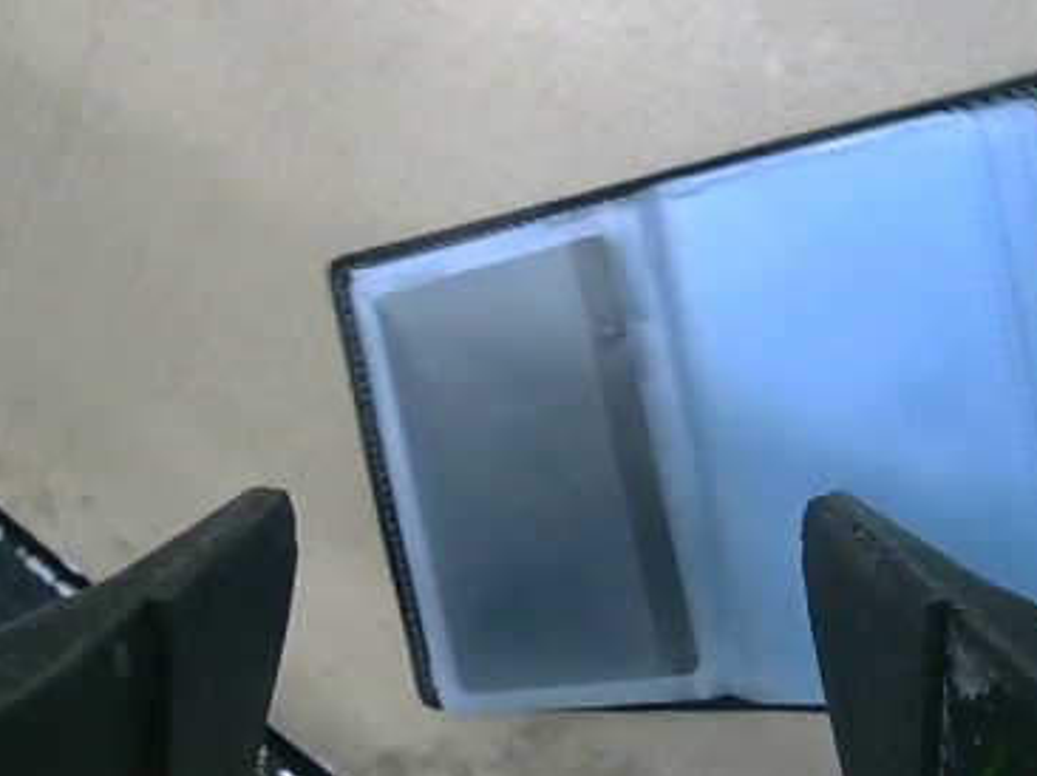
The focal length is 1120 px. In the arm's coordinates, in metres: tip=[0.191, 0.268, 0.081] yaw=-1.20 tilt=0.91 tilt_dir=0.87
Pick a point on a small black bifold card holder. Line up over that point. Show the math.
Small black bifold card holder: at (896, 310)
Going straight down, the gripper lands at: (725, 448)
Gap right in the picture ≈ 0.029 m
Gap up in the picture ≈ 0.026 m
Picture right, in the arm's axes = (cos(yaw), sin(yaw)) = (cos(-1.20), sin(-1.20)) = (0.362, -0.932)
Picture up, in the arm's axes = (-sin(yaw), cos(yaw)) = (0.932, 0.362)
Move = gap right × picture right + gap up × picture up = 0.029 × (0.362, -0.932) + 0.026 × (0.932, 0.362) = (0.035, -0.018) m
Target = tip + move = (0.191, 0.268) + (0.035, -0.018) = (0.226, 0.250) m
Distance to move = √(0.035² + (-0.018)²) = 0.039 m
Already lined up (within 0.02 m)? 0.039 ≥ 0.02, so no
